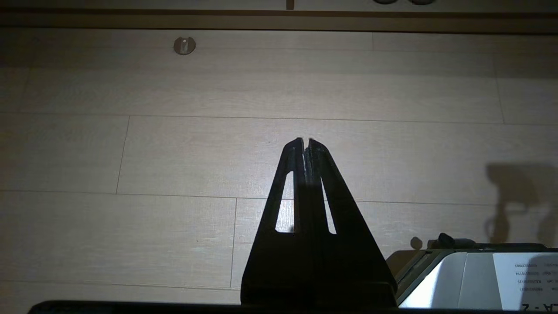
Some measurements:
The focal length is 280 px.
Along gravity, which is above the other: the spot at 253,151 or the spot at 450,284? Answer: spot at 450,284
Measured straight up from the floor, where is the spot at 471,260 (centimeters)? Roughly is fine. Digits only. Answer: 25
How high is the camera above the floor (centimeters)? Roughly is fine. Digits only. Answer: 65
